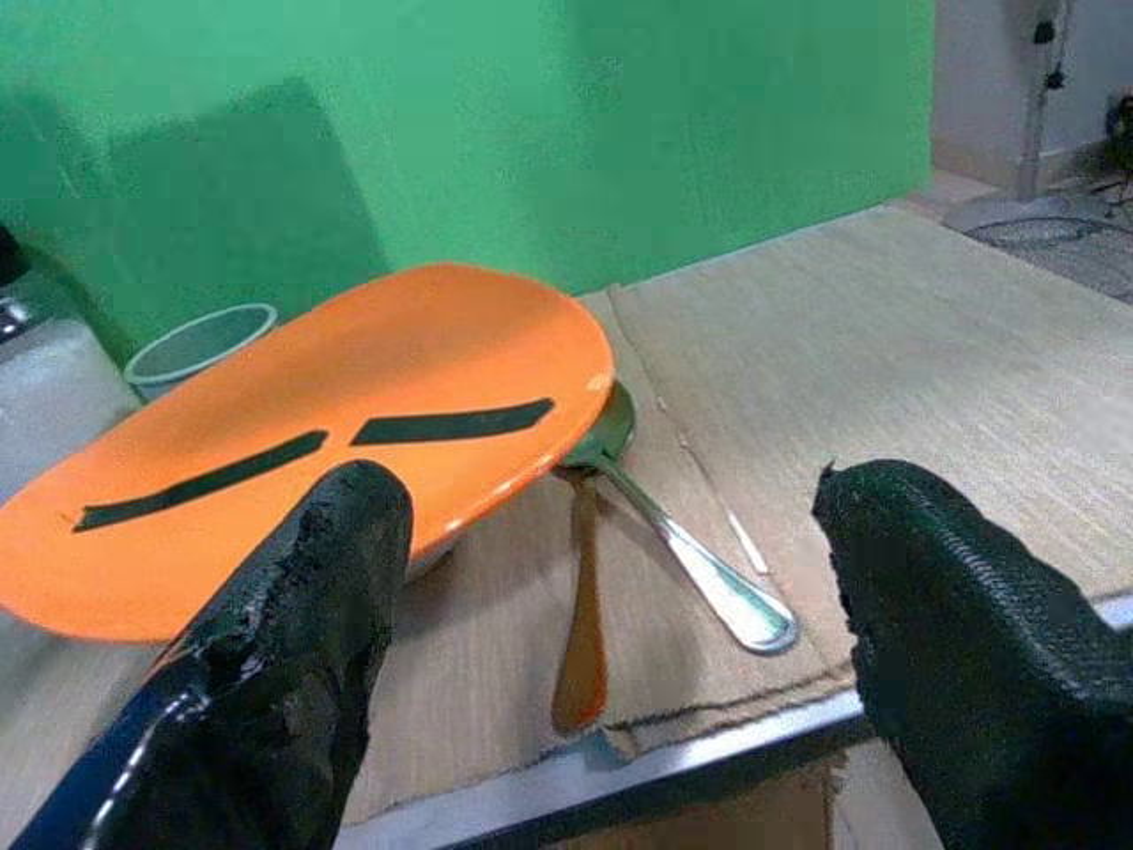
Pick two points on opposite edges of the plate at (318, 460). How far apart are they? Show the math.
Real size ~ 20.5 cm
Edge pixels: (35, 622), (585, 310)
Apparent size = sqrt((585 - 35)**2 + (622 - 310)**2) = 632 px
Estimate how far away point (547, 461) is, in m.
0.201
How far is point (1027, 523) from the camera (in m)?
0.249
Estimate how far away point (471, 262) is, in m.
0.482
